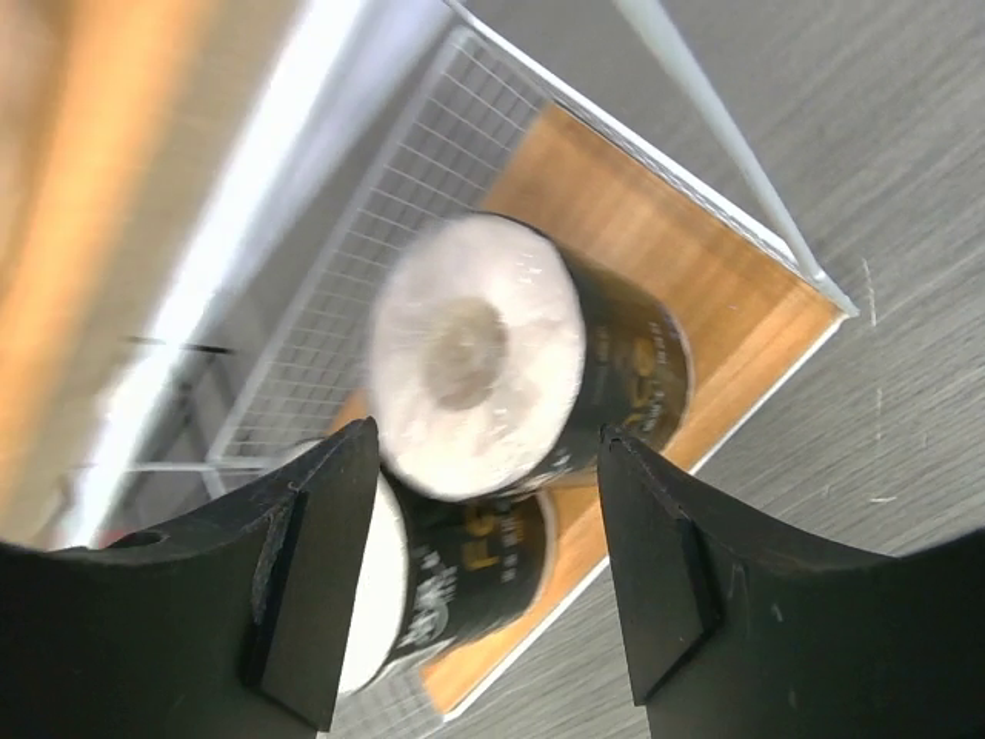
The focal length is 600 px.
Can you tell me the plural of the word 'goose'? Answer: It is 'geese'.
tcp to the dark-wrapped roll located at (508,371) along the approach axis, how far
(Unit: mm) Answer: 45 mm
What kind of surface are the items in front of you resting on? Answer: They are on a wood-look shelf with a white frame and wire mesh sides.
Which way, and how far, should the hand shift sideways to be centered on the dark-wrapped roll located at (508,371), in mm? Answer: right: 7 mm
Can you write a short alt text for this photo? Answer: A robot gripper reaches toward two dark-sided cylindrical items with pale ends on a shelf.
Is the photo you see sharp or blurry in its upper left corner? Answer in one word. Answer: Blurry
